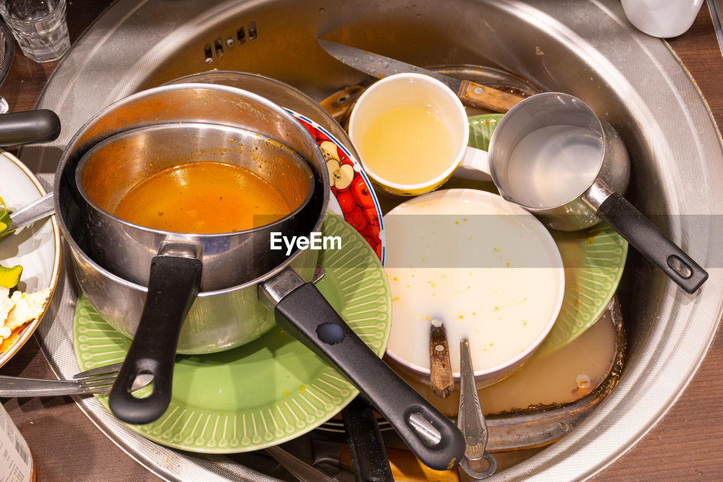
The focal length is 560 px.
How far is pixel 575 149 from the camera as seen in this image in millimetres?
779

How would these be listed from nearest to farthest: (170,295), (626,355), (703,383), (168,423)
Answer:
(170,295) → (168,423) → (703,383) → (626,355)

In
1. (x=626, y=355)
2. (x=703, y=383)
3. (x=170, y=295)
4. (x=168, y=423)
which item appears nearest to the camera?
(x=170, y=295)

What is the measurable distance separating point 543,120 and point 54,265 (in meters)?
0.63

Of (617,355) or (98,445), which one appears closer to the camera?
(98,445)

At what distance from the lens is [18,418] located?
565mm

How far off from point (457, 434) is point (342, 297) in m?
0.23

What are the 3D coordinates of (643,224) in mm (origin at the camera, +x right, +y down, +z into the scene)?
(319, -19, 638)

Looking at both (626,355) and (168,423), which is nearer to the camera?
(168,423)

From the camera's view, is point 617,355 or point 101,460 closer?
point 101,460

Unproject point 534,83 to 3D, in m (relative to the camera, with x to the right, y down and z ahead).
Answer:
(0.28, -0.25, 0.91)

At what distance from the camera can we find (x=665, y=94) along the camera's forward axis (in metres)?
0.77

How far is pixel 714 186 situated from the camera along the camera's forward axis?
708 mm

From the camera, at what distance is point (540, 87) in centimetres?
90

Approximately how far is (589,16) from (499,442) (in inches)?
23.9

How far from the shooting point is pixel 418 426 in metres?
0.42

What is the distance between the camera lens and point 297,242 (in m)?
0.51

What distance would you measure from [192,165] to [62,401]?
10.9 inches

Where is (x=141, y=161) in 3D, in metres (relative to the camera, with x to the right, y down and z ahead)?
(-0.23, -0.08, 0.58)

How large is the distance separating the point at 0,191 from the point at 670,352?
2.51 ft

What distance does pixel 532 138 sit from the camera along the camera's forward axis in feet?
2.62

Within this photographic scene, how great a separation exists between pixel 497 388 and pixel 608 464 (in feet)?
0.58

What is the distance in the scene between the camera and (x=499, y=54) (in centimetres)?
90
